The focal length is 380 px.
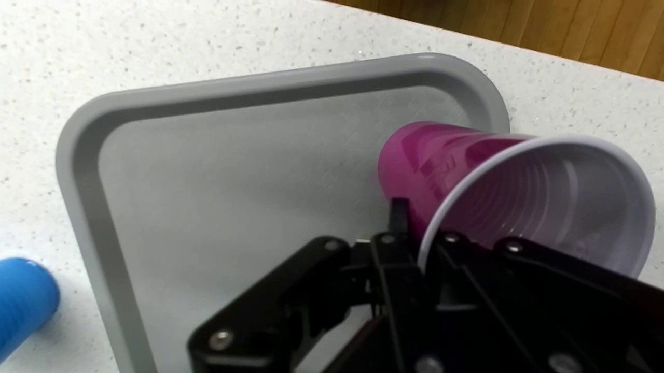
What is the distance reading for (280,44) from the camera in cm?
25.0

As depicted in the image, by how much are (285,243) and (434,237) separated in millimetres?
172

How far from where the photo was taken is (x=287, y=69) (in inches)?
10.00

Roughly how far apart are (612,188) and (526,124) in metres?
0.129

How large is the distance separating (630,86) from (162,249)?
35.1 cm

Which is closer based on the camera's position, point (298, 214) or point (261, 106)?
point (261, 106)

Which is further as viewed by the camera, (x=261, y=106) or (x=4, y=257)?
(x=4, y=257)

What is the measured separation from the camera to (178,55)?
25.2cm

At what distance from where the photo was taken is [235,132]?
264 mm

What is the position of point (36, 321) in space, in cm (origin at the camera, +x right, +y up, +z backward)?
(-22.0, -10.3, -27.9)

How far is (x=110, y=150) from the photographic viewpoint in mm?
267

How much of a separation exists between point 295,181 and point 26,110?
0.632 ft

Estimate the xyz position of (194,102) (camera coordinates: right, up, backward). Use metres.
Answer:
(-0.093, 0.053, -0.249)

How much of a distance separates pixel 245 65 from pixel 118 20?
3.37 inches

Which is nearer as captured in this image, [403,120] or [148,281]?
[403,120]

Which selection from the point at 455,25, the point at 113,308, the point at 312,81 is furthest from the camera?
the point at 455,25

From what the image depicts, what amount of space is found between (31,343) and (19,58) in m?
0.228

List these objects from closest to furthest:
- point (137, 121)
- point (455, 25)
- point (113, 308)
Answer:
point (137, 121), point (113, 308), point (455, 25)

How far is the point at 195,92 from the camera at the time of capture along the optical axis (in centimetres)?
24.3

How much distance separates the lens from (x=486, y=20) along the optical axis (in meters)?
1.040

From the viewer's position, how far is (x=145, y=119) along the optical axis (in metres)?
0.261

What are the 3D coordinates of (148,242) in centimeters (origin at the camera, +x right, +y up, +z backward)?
(-14.2, -4.6, -28.6)

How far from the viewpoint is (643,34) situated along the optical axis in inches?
41.00
